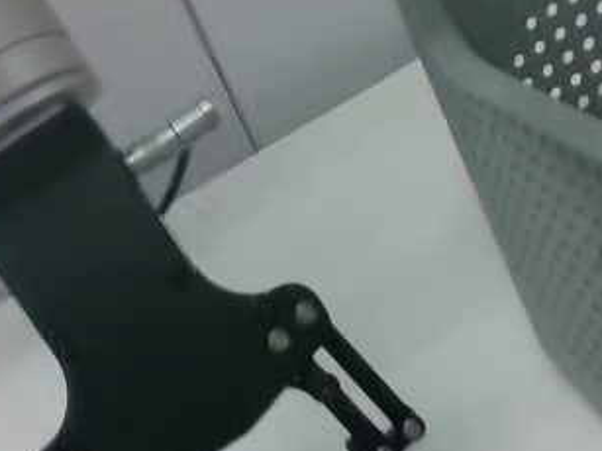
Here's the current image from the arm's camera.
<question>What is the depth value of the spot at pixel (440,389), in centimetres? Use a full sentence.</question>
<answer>The estimated depth of the spot at pixel (440,389) from the camera is 50 centimetres.</answer>
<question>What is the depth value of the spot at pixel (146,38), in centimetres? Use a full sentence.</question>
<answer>The estimated depth of the spot at pixel (146,38) from the camera is 76 centimetres.</answer>
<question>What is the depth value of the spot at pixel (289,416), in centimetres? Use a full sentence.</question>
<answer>The estimated depth of the spot at pixel (289,416) from the camera is 52 centimetres.</answer>
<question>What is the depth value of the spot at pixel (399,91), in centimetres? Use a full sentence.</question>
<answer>The estimated depth of the spot at pixel (399,91) from the camera is 76 centimetres.</answer>
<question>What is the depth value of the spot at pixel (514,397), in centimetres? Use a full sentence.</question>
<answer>The estimated depth of the spot at pixel (514,397) from the camera is 47 centimetres.</answer>
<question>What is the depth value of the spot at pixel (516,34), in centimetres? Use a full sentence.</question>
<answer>The estimated depth of the spot at pixel (516,34) from the camera is 49 centimetres.</answer>
